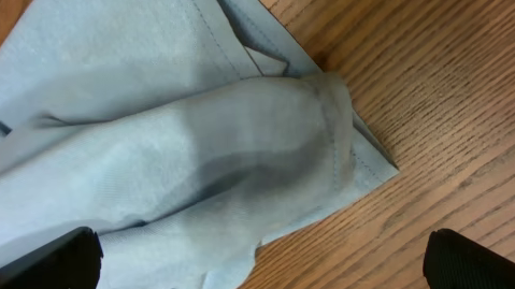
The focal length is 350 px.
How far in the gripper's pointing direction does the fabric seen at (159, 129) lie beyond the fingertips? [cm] It's 8.4 centimetres.
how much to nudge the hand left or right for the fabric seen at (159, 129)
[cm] Something like 5.2 centimetres to the left.
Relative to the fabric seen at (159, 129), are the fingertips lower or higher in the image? In the image, the fingertips appear lower than the fabric seen at (159, 129).
